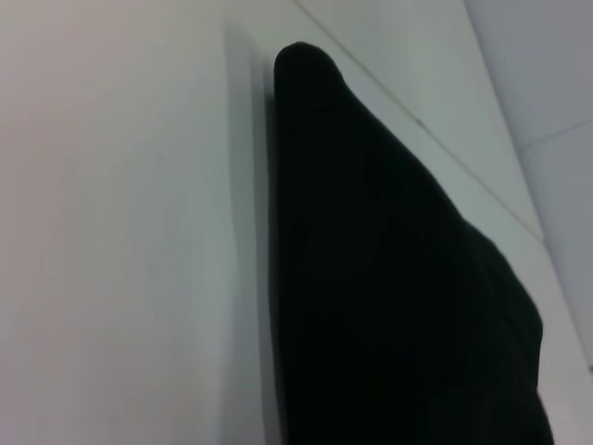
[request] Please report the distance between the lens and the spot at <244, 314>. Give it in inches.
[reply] 8.6 inches
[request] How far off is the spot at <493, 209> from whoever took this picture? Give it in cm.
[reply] 65.9 centimeters
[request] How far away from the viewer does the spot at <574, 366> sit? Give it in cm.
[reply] 71.3 centimeters
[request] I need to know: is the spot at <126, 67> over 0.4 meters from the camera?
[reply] No
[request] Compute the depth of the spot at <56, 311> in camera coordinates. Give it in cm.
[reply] 15.4 centimeters
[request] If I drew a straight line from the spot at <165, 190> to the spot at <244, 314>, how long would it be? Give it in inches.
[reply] 2.2 inches
